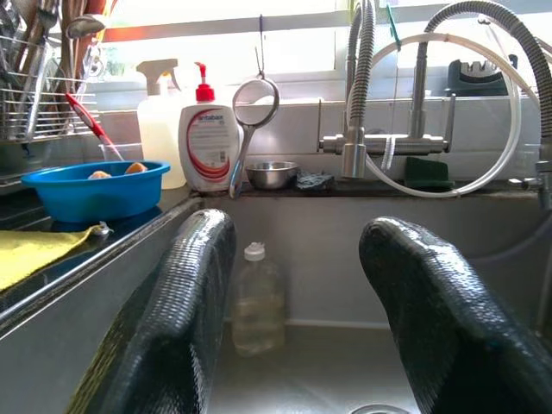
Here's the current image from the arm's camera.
Before the grasp: does the steel bowl at pixel (274, 174) fit within a 0.1 meters grip aperture? Yes or no?
yes
What's the straight distance from the steel bowl at pixel (274, 174) over to the utensil at pixel (255, 103) in m?
0.125 meters
What depth does the camera see the utensil at pixel (255, 103) at in m?
0.568 meters
Tell me the distance from the camera to the steel bowl at pixel (274, 174). Give it in m.
0.545 meters
